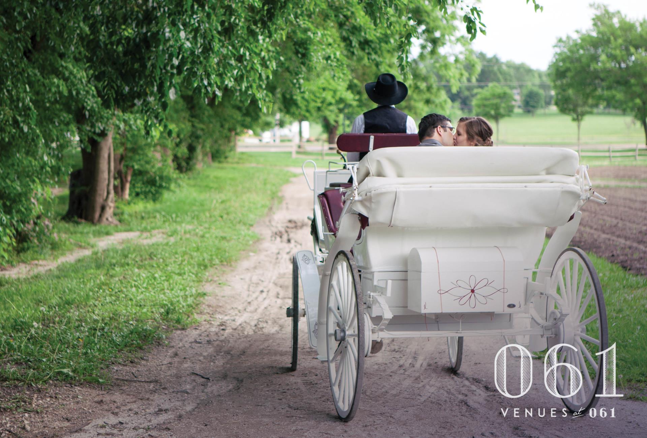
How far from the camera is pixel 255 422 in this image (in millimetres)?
4141

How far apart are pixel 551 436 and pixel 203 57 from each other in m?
4.43

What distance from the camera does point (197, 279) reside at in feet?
28.4

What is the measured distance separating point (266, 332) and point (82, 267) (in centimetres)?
400

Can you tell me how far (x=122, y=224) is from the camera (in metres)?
14.1

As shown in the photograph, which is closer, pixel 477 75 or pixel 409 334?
pixel 409 334

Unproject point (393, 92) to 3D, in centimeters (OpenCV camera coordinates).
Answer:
(70, -126, 611)

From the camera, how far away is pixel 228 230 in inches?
524

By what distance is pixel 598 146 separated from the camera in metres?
61.1

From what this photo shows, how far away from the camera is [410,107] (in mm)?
31109

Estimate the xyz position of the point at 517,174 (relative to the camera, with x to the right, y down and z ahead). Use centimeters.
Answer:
(125, -29, 396)

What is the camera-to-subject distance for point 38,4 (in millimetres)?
6840

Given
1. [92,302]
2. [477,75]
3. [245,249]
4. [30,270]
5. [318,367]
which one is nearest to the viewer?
[318,367]

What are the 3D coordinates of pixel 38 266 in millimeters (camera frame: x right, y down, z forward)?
(-4539, 753, 9719)

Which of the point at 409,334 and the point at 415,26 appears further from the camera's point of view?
the point at 415,26

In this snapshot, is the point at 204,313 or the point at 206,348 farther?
the point at 204,313

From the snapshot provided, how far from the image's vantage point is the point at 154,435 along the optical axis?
3.97 metres

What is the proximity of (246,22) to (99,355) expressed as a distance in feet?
14.6

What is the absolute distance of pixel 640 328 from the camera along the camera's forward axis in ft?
19.3

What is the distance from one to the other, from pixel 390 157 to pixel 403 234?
1.80 ft

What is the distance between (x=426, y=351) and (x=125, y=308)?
11.2ft

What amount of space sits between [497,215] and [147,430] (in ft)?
8.83

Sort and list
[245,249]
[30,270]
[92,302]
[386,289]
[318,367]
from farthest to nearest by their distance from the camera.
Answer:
[245,249] → [30,270] → [92,302] → [318,367] → [386,289]
